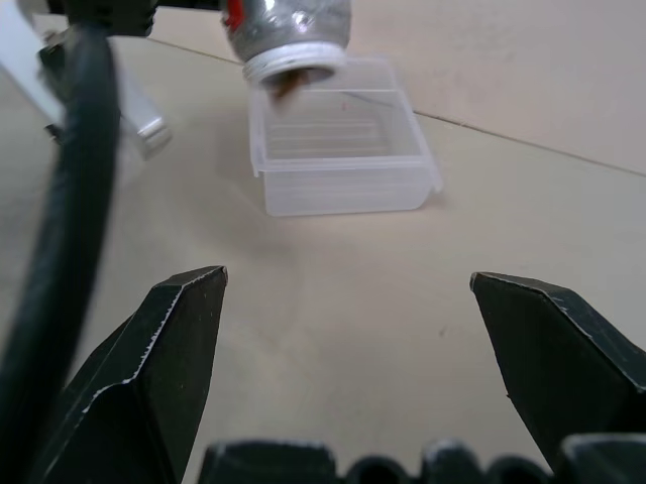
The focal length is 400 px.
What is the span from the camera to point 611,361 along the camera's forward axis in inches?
2.39

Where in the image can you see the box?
(339, 186)

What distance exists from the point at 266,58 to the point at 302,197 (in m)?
0.091

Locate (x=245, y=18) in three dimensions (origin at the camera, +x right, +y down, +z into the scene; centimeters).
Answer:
(-2.8, -8.8, 15.6)

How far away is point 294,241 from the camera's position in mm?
232

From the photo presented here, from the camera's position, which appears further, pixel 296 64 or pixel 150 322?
pixel 296 64

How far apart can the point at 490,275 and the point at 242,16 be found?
0.444ft

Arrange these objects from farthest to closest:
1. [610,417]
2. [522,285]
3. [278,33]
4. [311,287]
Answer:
[311,287], [278,33], [522,285], [610,417]

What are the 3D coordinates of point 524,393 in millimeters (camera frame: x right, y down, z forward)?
(42, 31, 80)

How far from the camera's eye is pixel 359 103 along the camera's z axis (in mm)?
308

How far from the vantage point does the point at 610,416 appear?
0.060 m

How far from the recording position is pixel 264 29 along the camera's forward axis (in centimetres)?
15.5

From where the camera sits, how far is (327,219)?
24.6cm

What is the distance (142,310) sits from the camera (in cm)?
6.9

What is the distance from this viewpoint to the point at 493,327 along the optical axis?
0.093 metres

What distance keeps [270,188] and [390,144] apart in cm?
10.4

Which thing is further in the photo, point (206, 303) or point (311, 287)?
point (311, 287)

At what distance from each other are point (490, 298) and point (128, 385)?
7.9 cm
